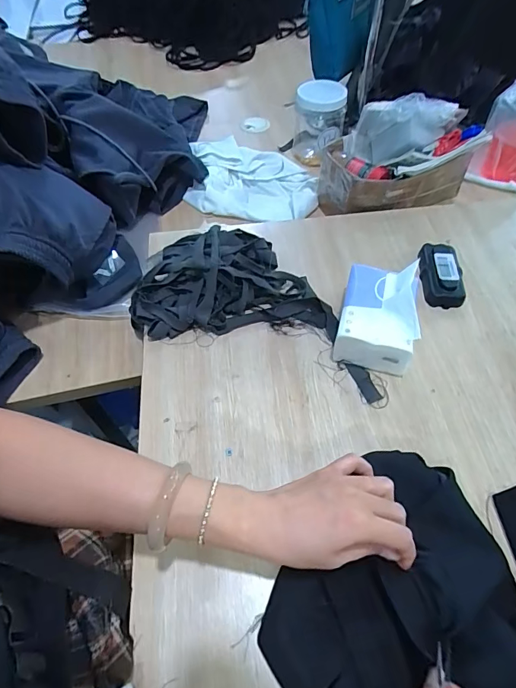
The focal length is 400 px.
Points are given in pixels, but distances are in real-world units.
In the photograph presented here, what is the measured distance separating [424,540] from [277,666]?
161 millimetres

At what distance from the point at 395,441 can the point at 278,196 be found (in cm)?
50.0

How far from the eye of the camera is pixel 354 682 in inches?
12.21

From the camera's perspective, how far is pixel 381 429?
448 mm

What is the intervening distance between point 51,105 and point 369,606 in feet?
2.675

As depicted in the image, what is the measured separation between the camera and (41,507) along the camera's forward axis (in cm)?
29.0

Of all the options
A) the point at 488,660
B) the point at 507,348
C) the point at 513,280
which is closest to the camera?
the point at 488,660

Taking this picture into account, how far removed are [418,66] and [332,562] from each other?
3.077 feet

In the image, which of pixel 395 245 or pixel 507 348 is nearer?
pixel 507 348

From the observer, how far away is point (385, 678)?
0.307 m

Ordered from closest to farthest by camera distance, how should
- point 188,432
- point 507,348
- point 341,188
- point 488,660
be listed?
point 488,660, point 188,432, point 507,348, point 341,188

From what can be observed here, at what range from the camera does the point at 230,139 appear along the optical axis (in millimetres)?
837

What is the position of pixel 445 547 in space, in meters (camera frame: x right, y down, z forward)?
(0.162, 0.177, 0.350)

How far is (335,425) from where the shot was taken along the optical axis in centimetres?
45.4

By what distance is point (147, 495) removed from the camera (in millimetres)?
308

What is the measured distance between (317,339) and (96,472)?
1.004 ft

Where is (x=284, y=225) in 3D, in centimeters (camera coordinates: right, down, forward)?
(4.2, -18.7, 63.5)

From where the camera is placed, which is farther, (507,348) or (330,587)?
(507,348)

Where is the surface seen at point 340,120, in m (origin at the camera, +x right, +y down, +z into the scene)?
(0.152, -0.415, 0.749)

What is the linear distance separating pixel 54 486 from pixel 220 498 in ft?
0.398

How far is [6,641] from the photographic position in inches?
10.51

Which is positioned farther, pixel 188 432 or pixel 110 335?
pixel 110 335

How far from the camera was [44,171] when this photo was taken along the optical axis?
0.565 m
